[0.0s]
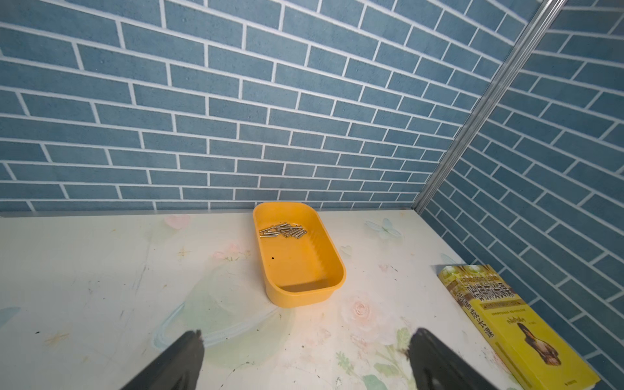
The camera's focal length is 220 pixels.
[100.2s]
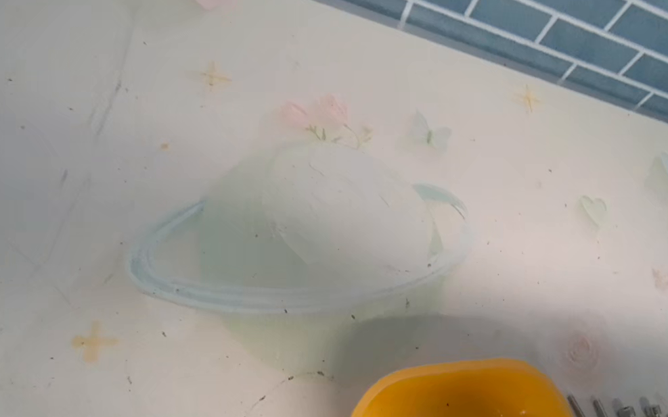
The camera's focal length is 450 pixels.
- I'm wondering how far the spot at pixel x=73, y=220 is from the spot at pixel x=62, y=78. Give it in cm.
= 10.9
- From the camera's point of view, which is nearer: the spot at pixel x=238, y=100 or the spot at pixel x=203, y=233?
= spot at pixel x=203, y=233
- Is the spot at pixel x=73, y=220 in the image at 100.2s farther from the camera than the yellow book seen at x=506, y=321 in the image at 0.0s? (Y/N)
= N
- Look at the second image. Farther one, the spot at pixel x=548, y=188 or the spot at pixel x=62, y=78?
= spot at pixel x=548, y=188
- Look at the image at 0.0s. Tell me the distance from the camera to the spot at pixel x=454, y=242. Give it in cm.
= 75.9
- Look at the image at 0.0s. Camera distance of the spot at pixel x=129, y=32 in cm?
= 33.9
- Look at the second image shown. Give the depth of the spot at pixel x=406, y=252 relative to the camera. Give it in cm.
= 38.1
